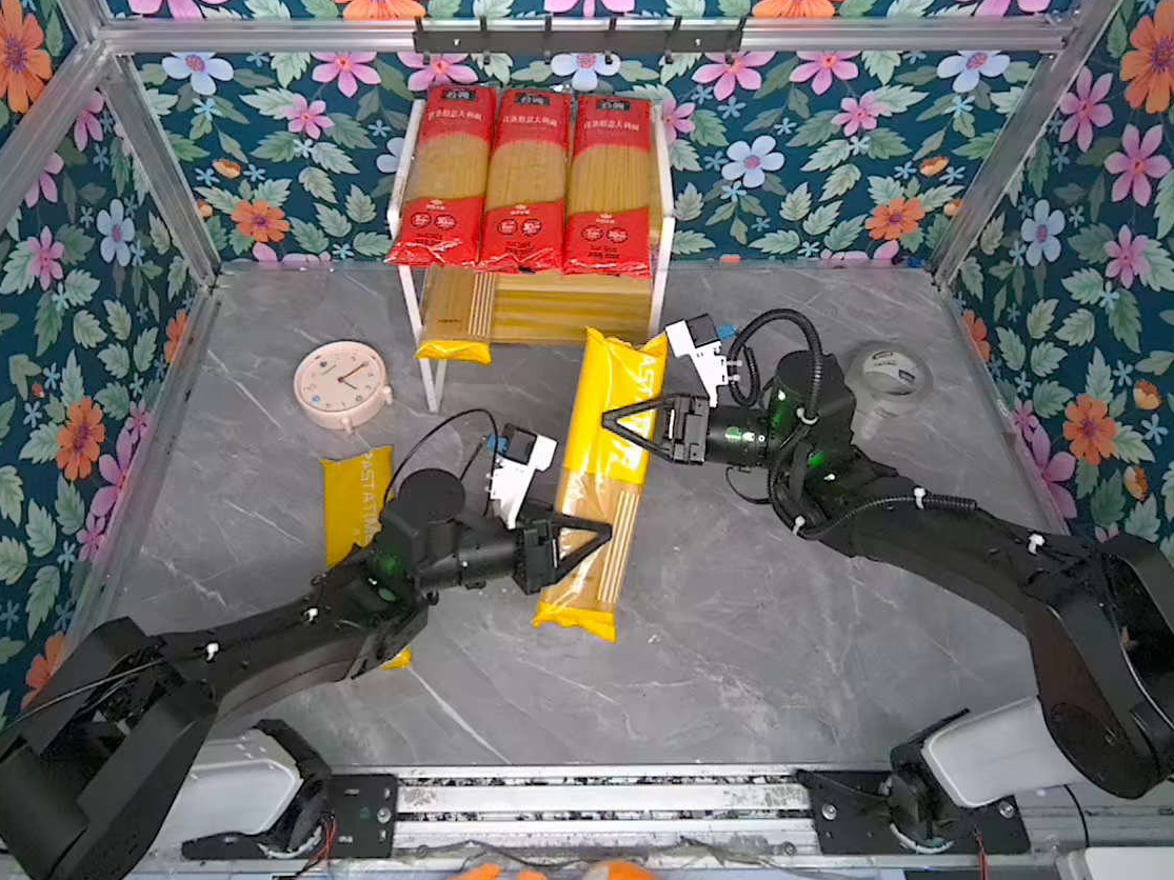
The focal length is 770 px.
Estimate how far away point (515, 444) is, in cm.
72.1
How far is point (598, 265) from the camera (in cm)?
74.5
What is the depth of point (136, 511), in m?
1.012
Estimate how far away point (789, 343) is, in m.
1.140
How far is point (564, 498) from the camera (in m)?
0.754
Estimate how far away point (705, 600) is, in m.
0.897
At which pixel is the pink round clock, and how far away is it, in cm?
(342, 382), 105.8 cm
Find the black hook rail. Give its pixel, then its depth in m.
(484, 41), 0.936 m
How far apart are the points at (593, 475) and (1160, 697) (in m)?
0.442
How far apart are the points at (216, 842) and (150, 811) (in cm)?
37.8
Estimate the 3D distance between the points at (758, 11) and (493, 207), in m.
0.438
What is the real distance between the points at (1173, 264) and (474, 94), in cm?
79.1
